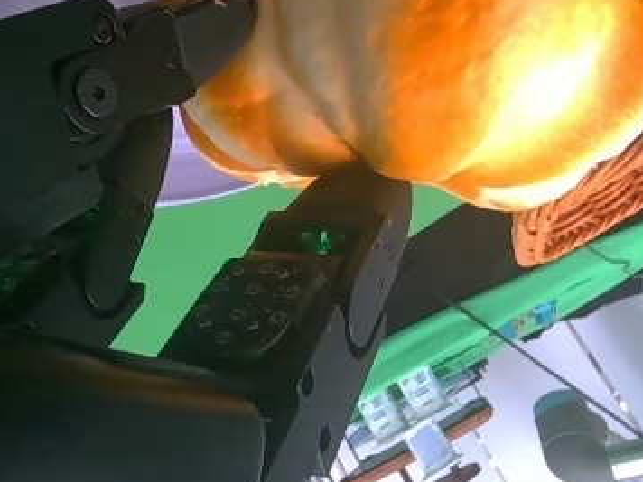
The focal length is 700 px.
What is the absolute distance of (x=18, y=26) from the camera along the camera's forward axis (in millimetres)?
103

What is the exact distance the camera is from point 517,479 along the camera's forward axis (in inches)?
66.61

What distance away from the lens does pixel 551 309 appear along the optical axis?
1.019m

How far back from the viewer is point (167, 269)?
0.370m

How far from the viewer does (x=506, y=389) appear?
1.733 m

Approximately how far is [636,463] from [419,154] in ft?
4.486

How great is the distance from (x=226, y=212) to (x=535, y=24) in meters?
0.241

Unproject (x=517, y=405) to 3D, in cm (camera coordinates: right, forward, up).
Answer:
(46.2, 172.0, -39.0)

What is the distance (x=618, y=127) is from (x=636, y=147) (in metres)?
0.136

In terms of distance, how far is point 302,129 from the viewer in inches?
6.26

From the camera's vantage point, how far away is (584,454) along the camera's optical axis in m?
1.327

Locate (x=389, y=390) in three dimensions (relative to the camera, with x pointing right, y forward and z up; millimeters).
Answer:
(83, 894, -187)

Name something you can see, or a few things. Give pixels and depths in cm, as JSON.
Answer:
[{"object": "bread", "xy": [457, 24], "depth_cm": 11.1}]

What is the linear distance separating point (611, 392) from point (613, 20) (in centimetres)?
167.4

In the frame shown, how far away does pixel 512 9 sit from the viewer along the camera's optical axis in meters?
0.112
